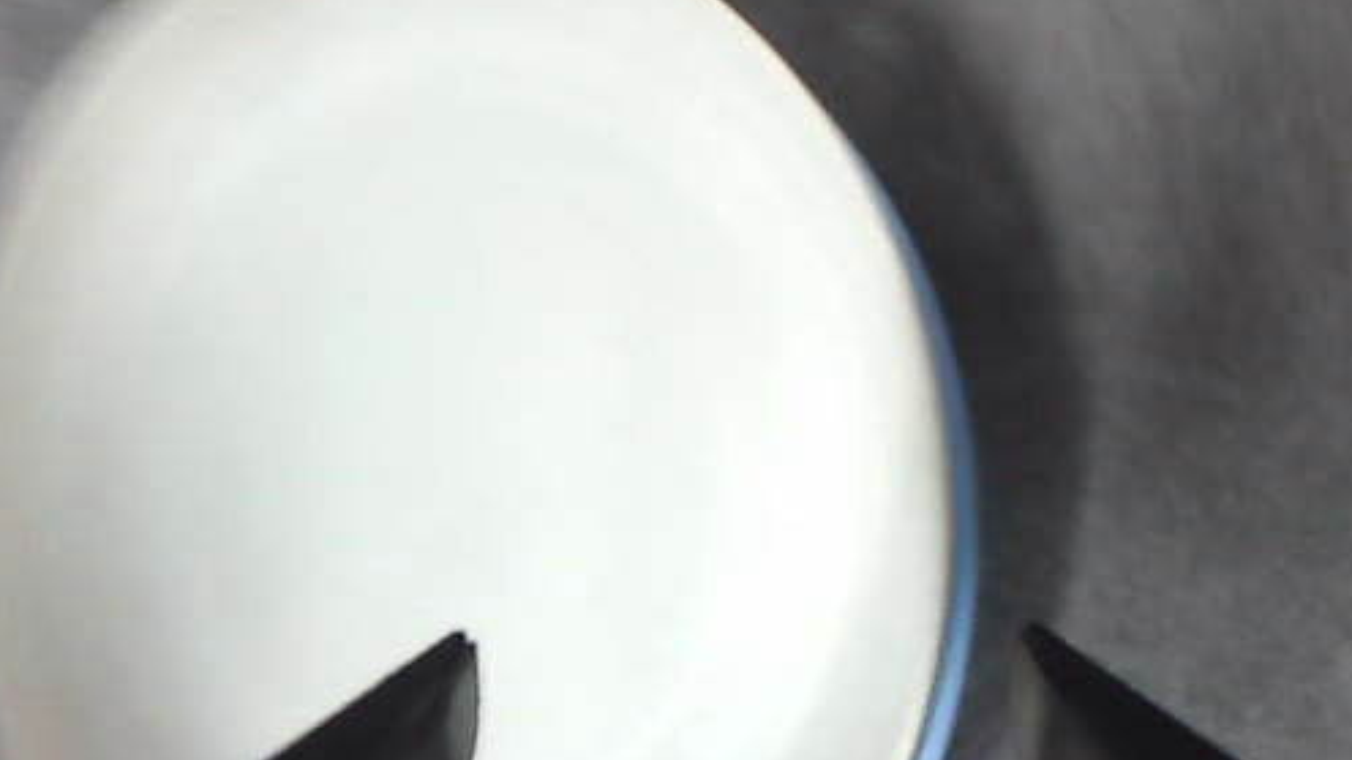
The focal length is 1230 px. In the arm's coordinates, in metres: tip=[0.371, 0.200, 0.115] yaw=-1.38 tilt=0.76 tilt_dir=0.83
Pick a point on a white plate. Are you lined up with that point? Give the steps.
White plate: at (421, 434)
Going straight down, the gripper lands at: (932, 665)
Offset right in the image ≈ -0.105 m
Offset up in the image ≈ 0.041 m
Image right, in the arm's axes = (cos(yaw), sin(yaw)) = (cos(-1.38), sin(-1.38)) = (0.190, -0.982)
Image up, in the arm's axes = (-sin(yaw), cos(yaw)) = (0.982, 0.190)
Move = offset right × image right + offset up × image up = -0.105 × (0.190, -0.982) + 0.041 × (0.982, 0.190) = (0.020, 0.111) m
Target = tip + move = (0.371, 0.200) + (0.020, 0.111) = (0.391, 0.311) m
Length of the move = √(0.020² + 0.111²) = 0.113 m
Lined up (within 0.02 m)? 0.113 ≥ 0.02, so no
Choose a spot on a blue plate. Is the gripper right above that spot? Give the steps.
Blue plate: at (949, 546)
Going straight down, the gripper lands at: (932, 665)
Offset right in the image ≈ 0.004 m
Offset up in the image ≈ 0.016 m
Image right, in the arm's axes = (cos(yaw), sin(yaw)) = (cos(-1.38), sin(-1.38)) = (0.190, -0.982)
Image up, in the arm's axes = (-sin(yaw), cos(yaw)) = (0.982, 0.190)
Move = offset right × image right + offset up × image up = 0.004 × (0.190, -0.982) + 0.016 × (0.982, 0.190) = (0.016, -0.001) m
Target = tip + move = (0.371, 0.200) + (0.016, -0.001) = (0.387, 0.199) m
Length of the move = √(0.016² + (-0.001)²) = 0.016 m
Lined up (within 0.02 m)? 0.016 < 0.02, so yes
